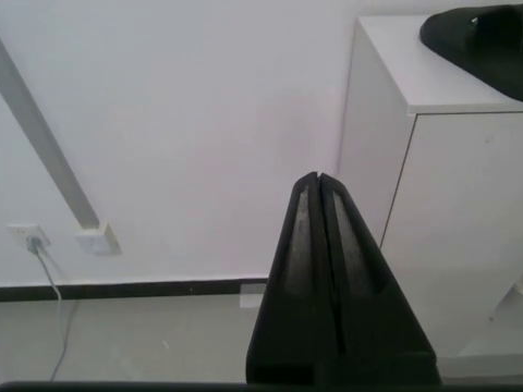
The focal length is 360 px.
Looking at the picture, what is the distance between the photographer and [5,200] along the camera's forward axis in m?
0.82

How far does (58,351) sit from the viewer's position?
98.1cm

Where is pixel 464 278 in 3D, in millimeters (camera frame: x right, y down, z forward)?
(329, 134, 548)

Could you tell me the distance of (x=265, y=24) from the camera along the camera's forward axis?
57.1 centimetres

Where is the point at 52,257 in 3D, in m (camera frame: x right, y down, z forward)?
(-0.538, 0.160, 0.954)

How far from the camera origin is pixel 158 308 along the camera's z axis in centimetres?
104.0

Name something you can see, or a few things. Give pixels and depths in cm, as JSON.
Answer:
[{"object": "cabinet", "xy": [487, 218], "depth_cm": 44.9}]

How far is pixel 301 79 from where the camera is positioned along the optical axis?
626 millimetres

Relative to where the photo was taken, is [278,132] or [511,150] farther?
[278,132]

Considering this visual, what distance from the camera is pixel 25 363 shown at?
0.96m

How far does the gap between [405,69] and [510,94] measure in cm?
11.0

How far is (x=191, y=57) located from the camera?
60.6 centimetres

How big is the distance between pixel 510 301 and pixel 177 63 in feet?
3.10

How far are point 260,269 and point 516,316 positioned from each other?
2.181ft

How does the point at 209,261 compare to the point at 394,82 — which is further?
the point at 209,261

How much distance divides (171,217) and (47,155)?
0.28m

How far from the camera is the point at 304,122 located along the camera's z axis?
0.68m

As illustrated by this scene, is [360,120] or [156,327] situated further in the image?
[156,327]
